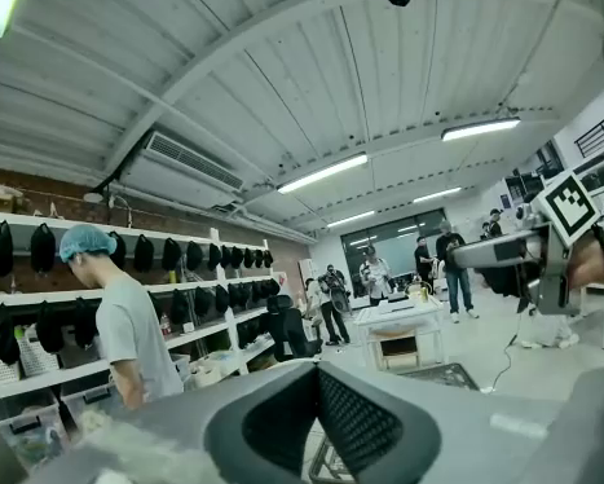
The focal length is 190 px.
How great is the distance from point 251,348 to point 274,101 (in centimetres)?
253.5

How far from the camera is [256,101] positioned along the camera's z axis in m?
1.580

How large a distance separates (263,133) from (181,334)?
209.1cm

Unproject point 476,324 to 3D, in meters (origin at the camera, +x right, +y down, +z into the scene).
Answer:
(2.509, 1.118, 2.054)

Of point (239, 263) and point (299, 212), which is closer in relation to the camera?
point (239, 263)

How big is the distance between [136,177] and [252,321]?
6.357ft

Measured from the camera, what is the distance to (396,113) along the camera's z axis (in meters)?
1.947

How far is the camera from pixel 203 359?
1.519 metres

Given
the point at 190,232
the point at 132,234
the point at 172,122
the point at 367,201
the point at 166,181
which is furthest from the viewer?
the point at 367,201

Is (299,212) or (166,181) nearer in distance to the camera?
(166,181)

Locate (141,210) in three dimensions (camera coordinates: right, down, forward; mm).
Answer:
(-1782, -392, 1848)

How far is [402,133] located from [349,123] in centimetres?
77.4

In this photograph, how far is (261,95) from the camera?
152.5cm

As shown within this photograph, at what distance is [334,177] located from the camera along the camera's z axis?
3271mm

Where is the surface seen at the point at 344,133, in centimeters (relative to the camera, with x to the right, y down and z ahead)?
(50.9, -133.4, 223.6)

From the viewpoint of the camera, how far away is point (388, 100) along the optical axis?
175.2 centimetres

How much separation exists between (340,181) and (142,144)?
293.3cm

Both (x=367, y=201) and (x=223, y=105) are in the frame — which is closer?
(x=223, y=105)

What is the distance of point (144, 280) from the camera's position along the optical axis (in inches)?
63.32

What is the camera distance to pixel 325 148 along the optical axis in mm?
2452

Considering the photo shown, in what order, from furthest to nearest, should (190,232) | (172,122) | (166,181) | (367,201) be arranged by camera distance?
(367,201), (190,232), (166,181), (172,122)

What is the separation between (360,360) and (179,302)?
2.309 m

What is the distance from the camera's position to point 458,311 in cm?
248.9
